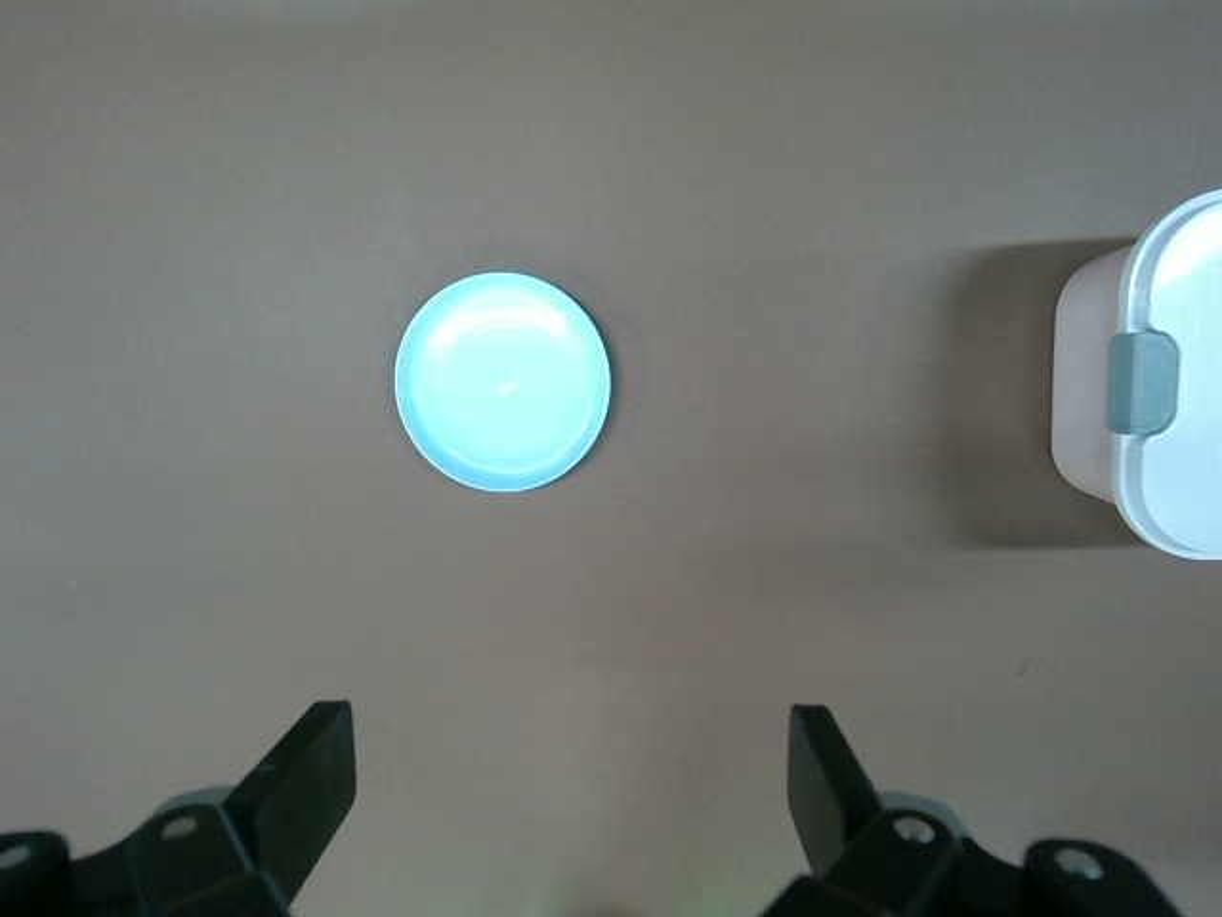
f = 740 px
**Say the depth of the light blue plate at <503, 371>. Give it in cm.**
63.7

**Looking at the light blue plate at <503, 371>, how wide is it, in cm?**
18.3

